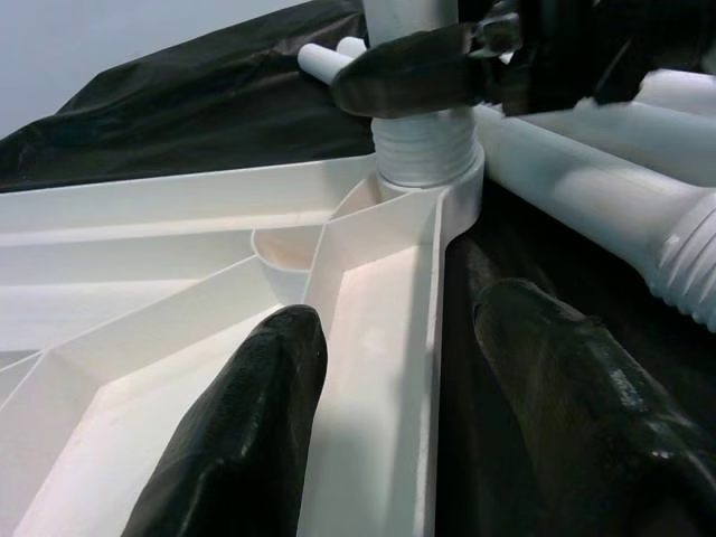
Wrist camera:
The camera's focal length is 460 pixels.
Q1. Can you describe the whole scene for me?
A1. A white plastic piece with raised walls and open compartments lies on a dark surface, and a white post with a ribbed end stands in its rounded corner. Dark, glossy gripper fingers reach in from the bottom and the upper right. More white tubes lie on the right, and black sheeting is bunched up in the background.

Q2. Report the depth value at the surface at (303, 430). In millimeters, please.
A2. 77

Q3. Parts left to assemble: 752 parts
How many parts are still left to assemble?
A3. 752 parts

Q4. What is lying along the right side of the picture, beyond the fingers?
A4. White plastic tubes, at least one with a ribbed end.

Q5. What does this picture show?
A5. Dark gripper fingers are close to a white plastic frame-like part with a ribbed white post standing in its corner.

